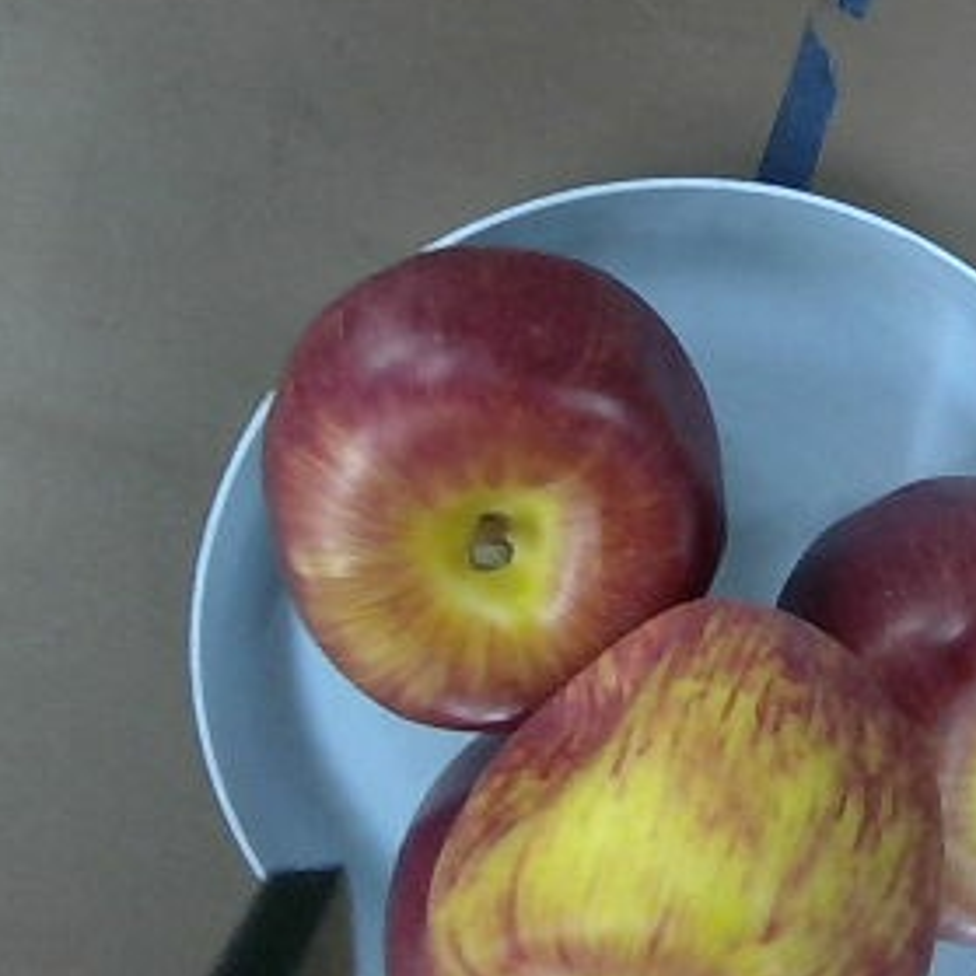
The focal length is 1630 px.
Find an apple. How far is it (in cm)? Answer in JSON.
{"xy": [491, 449], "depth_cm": 24.3}
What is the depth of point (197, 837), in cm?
32.9
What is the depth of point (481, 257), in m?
0.26
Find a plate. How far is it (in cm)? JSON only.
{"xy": [865, 365], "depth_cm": 31.3}
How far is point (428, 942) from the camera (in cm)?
21.2
